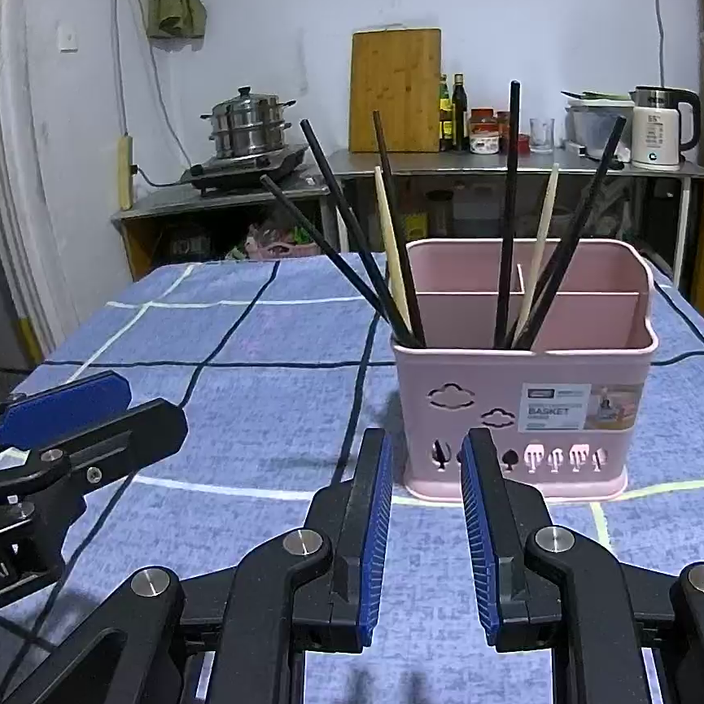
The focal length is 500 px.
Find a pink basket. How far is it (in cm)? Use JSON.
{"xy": [558, 407], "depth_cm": 26.7}
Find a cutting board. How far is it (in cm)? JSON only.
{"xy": [395, 65], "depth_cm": 152.9}
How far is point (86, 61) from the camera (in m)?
1.102
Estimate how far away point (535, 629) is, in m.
0.065
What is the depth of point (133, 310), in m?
0.598
